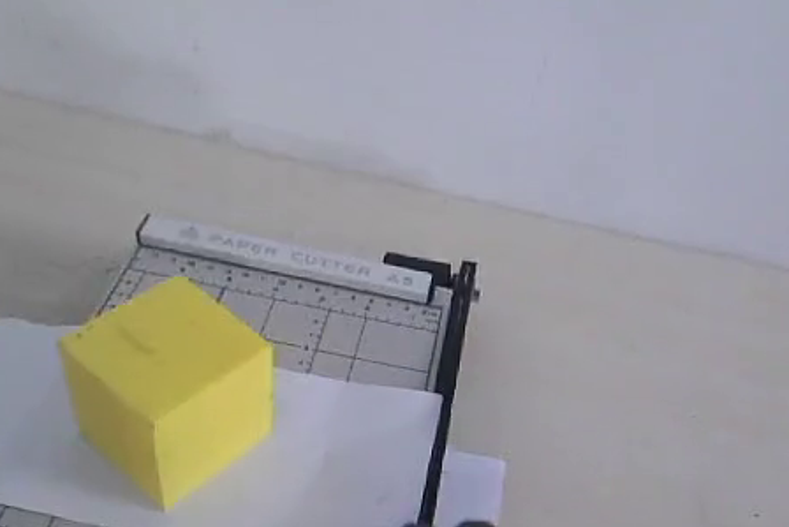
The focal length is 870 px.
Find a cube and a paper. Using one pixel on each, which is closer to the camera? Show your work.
Cube: pixel (168, 376), depth ≈ 35.1 cm
Paper: pixel (324, 494), depth ≈ 39.1 cm
Comparison: 35.1 < 39.1
Answer: cube
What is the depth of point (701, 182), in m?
0.579
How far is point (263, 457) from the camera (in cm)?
40.1
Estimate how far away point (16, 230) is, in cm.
53.4
